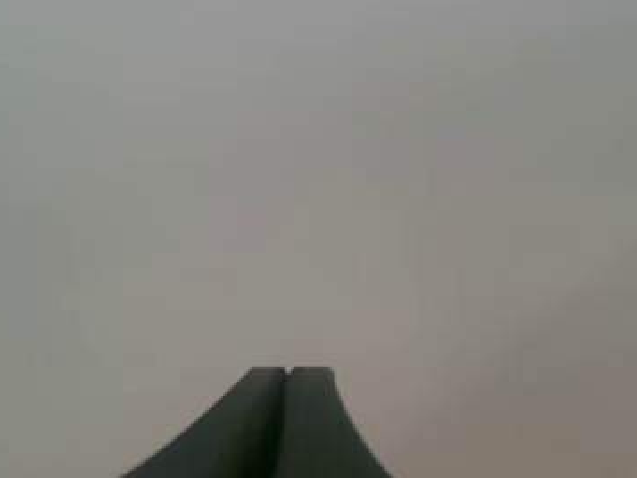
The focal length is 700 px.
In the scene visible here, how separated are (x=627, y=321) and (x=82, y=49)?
0.380 meters

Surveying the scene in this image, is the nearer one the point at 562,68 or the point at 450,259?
the point at 562,68

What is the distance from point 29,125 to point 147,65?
0.066 meters

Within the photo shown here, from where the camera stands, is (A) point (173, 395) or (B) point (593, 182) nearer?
(B) point (593, 182)

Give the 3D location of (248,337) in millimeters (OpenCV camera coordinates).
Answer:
(-42, 60, 430)

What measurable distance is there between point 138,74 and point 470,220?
0.199m

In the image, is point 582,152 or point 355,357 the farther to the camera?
point 355,357

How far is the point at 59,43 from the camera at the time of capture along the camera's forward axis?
32.9cm

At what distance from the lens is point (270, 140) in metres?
0.362

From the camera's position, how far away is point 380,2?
33.1 centimetres

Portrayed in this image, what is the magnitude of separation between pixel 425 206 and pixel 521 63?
0.309 feet

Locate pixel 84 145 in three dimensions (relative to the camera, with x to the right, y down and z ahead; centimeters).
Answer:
(-11.6, -4.7, 35.3)

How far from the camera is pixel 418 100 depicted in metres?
0.359

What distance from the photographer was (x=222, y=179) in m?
0.371

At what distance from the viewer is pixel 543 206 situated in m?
0.403

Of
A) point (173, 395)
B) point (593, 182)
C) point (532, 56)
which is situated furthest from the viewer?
point (173, 395)

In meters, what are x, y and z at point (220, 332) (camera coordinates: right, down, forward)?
(-0.059, 0.056, 0.425)

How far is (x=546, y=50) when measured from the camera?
35.1 centimetres

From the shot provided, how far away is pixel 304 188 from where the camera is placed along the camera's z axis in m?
0.379

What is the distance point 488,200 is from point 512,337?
0.372 feet

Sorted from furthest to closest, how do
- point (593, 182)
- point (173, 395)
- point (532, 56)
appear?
point (173, 395) > point (593, 182) > point (532, 56)

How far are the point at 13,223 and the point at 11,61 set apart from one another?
87mm

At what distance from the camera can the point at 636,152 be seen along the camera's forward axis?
0.390 m
